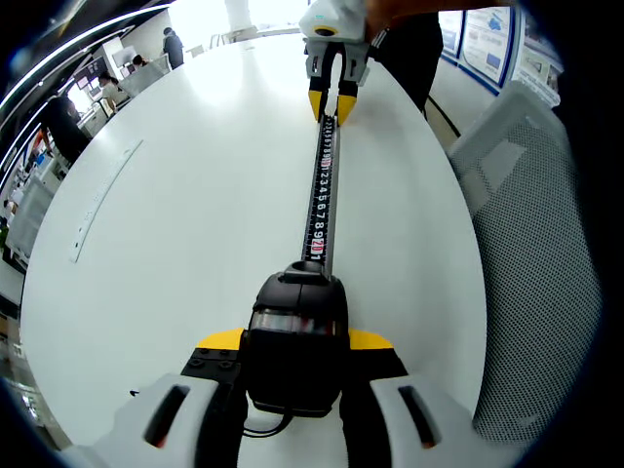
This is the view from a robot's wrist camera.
In terms of depth, which comes first from the camera: the spot at (453,163) or the spot at (448,116)?
=> spot at (453,163)
Distance of the spot at (173,226) from camera < 10 cm? Answer yes or no.
=> no
From this vantage point, how far off is the spot at (183,217) in cm?
=> 20.1
Need to know if the spot at (198,117) is further from the camera than the spot at (435,219). Answer yes or no.
=> yes
Give me the depth of the spot at (444,108). Report lengths in cm.
=> 152.0
In the actual world, the spot at (435,219) is how far from the spot at (173,226) in cm?
=> 28.6
